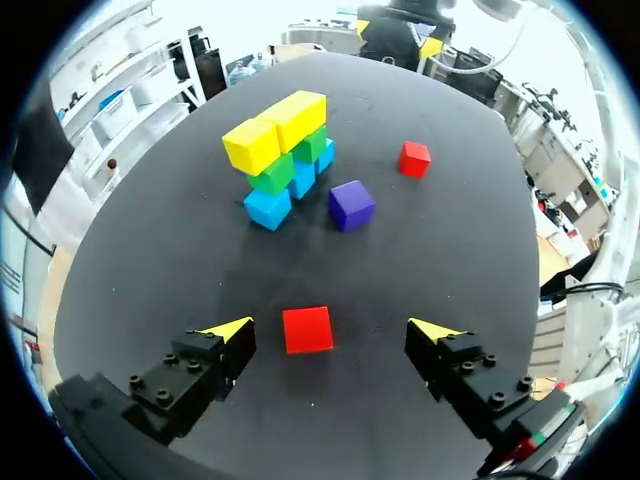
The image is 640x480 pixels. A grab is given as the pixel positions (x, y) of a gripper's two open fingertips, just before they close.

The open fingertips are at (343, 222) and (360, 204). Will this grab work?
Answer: No

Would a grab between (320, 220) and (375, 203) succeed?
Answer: Yes

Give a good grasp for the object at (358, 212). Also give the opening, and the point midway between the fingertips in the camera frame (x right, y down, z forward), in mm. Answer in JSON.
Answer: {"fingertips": [[318, 234], [378, 194]], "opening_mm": 77, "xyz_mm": [20, -30, 198]}

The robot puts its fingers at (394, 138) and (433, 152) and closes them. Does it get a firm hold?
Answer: No

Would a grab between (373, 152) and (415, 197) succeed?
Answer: No

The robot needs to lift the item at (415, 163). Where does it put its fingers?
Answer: [[391, 160], [429, 168]]

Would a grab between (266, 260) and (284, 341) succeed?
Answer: No

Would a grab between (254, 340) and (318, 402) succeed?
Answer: No

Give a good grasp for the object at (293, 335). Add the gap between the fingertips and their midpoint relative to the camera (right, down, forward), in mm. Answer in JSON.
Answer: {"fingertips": [[275, 334], [343, 327]], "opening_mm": 53, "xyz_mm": [-15, 66, 150]}

